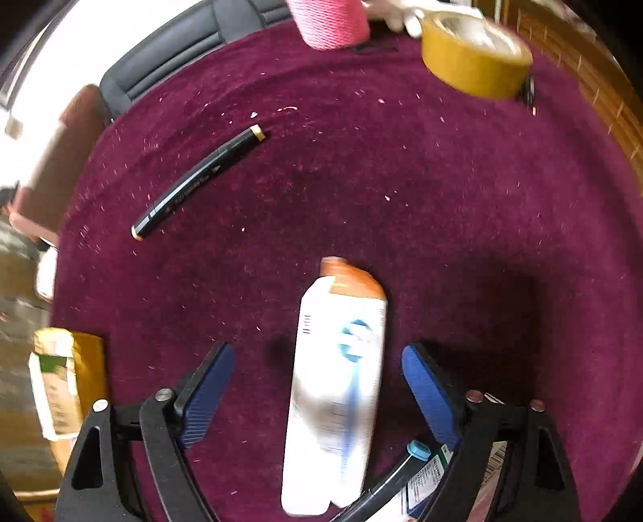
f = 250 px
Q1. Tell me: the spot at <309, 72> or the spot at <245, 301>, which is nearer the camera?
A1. The spot at <245, 301> is in front.

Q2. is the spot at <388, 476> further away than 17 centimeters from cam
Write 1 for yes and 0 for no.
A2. 0

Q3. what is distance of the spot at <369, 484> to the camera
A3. 10.3 centimeters, roughly.

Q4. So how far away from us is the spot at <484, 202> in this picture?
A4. Looks like 12.0 centimeters.

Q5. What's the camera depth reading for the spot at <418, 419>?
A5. Around 10.7 centimeters.

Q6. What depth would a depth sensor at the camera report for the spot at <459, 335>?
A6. The spot at <459, 335> sits about 11.1 centimeters away.

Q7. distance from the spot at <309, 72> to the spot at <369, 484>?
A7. ~33.2 centimeters

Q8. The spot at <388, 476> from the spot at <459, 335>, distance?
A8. Best guess: 8.8 centimeters.

